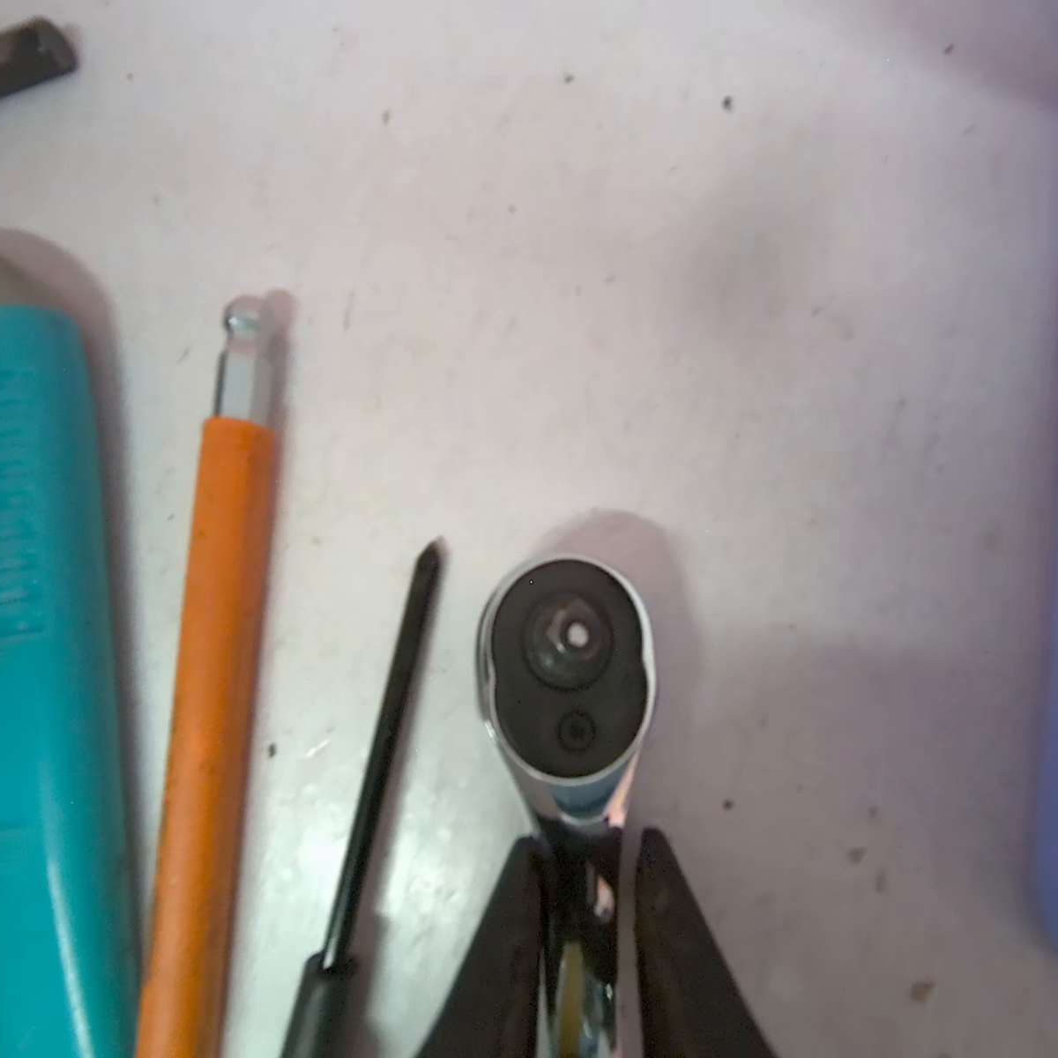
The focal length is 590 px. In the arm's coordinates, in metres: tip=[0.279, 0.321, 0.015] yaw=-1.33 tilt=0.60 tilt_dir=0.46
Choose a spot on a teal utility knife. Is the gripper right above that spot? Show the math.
Teal utility knife: at (16, 597)
Going straight down, the gripper lands at: (572, 866)
Error right in the picture ≈ -0.094 m
Error up in the picture ≈ 0.040 m
Picture right, in the arm's axes = (cos(yaw), sin(yaw)) = (cos(-1.33), sin(-1.33)) = (0.238, -0.971)
Picture up, in the arm's axes = (-sin(yaw), cos(yaw)) = (0.971, 0.238)
Move = error right × picture right + error up × picture up = -0.094 × (0.238, -0.971) + 0.040 × (0.971, 0.238) = (0.016, 0.101) m
Target = tip + move = (0.279, 0.321) + (0.016, 0.101) = (0.295, 0.422) m
Distance to move = √(0.016² + 0.101²) = 0.102 m
Lined up (within 0.02 m)? 0.102 ≥ 0.02, so no
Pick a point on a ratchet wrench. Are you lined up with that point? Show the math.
Ratchet wrench: at (567, 667)
Going straight down, the gripper lands at: (572, 866)
Error right in the picture ≈ 0.001 m
Error up in the picture ≈ 0.030 m
Picture right, in the arm's axes = (cos(yaw), sin(yaw)) = (cos(-1.33), sin(-1.33)) = (0.238, -0.971)
Picture up, in the arm's axes = (-sin(yaw), cos(yaw)) = (0.971, 0.238)
Move = error right × picture right + error up × picture up = 0.001 × (0.238, -0.971) + 0.030 × (0.971, 0.238) = (0.029, 0.006) m
Target = tip + move = (0.279, 0.321) + (0.029, 0.006) = (0.308, 0.327) m
Distance to move = √(0.029² + 0.006²) = 0.030 m
Lined up (within 0.02 m)? 0.030 ≥ 0.02, so no
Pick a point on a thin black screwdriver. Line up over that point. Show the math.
Thin black screwdriver: at (382, 733)
Going straight down, the gripper lands at: (572, 866)
Error right in the picture ≈ -0.033 m
Error up in the picture ≈ 0.018 m
Picture right, in the arm's axes = (cos(yaw), sin(yaw)) = (cos(-1.33), sin(-1.33)) = (0.238, -0.971)
Picture up, in the arm's axes = (-sin(yaw), cos(yaw)) = (0.971, 0.238)
Move = error right × picture right + error up × picture up = -0.033 × (0.238, -0.971) + 0.018 × (0.971, 0.238) = (0.010, 0.036) m
Target = tip + move = (0.279, 0.321) + (0.010, 0.036) = (0.289, 0.357) m
Distance to move = √(0.010² + 0.036²) = 0.037 m
Lined up to begin with (within 0.02 m)? 0.037 ≥ 0.02, so no
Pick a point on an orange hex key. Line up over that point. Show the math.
Orange hex key: at (214, 685)
Going straight down, the gripper lands at: (572, 866)
Error right in the picture ≈ -0.060 m
Error up in the picture ≈ 0.026 m
Picture right, in the arm's axes = (cos(yaw), sin(yaw)) = (cos(-1.33), sin(-1.33)) = (0.238, -0.971)
Picture up, in the arm's axes = (-sin(yaw), cos(yaw)) = (0.971, 0.238)
Move = error right × picture right + error up × picture up = -0.060 × (0.238, -0.971) + 0.026 × (0.971, 0.238) = (0.011, 0.064) m
Target = tip + move = (0.279, 0.321) + (0.011, 0.064) = (0.290, 0.385) m
Distance to move = √(0.011² + 0.064²) = 0.065 m
Lined up to begin with (within 0.02 m)? 0.065 ≥ 0.02, so no
